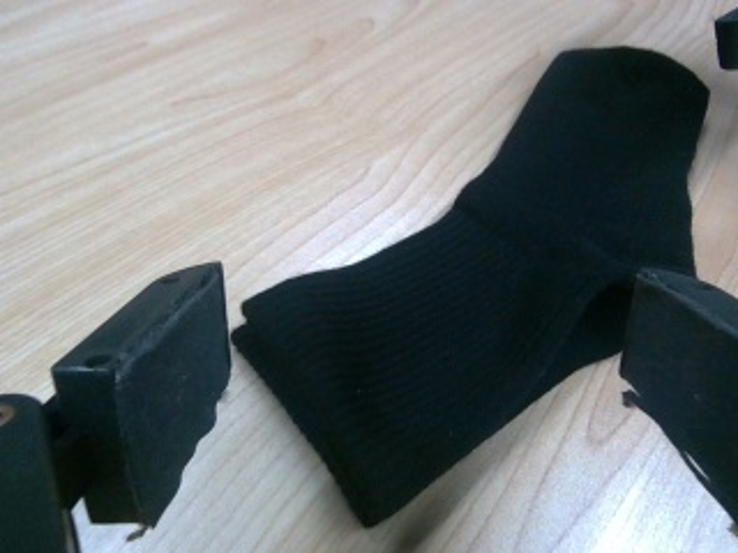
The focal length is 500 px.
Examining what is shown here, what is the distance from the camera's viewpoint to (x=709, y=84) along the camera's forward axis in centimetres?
29.5

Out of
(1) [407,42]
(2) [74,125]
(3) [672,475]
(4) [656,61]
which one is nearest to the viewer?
(3) [672,475]

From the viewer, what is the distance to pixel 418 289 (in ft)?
0.56

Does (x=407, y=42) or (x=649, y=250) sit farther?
(x=407, y=42)

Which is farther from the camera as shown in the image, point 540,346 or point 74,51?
point 74,51

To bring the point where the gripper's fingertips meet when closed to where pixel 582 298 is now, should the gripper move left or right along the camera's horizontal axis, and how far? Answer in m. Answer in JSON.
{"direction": "right", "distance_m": 0.060}

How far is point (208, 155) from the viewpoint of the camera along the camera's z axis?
0.22 m

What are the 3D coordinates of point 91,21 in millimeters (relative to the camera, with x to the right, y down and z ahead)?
(-156, -144, 284)

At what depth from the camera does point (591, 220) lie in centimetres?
19.6

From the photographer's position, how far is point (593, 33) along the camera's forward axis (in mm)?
324

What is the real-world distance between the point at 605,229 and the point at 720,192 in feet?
0.27

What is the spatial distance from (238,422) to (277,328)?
0.03m

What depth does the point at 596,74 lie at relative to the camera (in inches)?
9.97

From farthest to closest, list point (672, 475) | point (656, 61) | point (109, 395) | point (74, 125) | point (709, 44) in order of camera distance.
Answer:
point (709, 44), point (656, 61), point (74, 125), point (672, 475), point (109, 395)

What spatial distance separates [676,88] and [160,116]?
257 mm

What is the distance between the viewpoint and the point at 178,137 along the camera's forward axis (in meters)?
0.23

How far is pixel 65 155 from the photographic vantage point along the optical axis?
21.2 cm

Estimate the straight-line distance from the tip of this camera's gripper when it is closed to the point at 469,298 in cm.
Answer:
6.3

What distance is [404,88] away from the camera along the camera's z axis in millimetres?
263

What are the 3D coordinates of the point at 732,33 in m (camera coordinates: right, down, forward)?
(0.171, -0.114, 0.229)

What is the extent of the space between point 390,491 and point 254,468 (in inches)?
1.49

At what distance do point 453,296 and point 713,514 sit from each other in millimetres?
98

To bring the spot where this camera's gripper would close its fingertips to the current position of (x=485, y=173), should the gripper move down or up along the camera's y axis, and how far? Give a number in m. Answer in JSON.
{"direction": "up", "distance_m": 0.051}

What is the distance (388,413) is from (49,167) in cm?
17.3

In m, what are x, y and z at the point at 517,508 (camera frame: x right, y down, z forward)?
(0.041, 0.064, 0.136)

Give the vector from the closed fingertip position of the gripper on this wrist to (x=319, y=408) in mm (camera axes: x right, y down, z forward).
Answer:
(-26, 30, 29)
